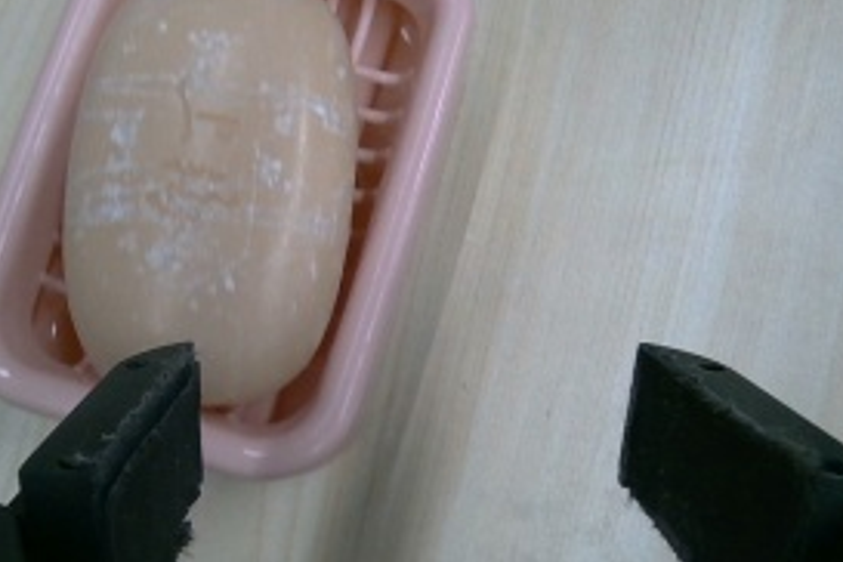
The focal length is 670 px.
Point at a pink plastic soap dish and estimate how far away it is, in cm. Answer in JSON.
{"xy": [402, 13], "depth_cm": 15.6}
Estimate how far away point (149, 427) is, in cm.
7.5
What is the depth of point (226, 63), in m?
0.13
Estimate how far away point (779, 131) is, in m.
0.17
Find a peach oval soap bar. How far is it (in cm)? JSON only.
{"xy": [211, 162], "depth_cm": 12.5}
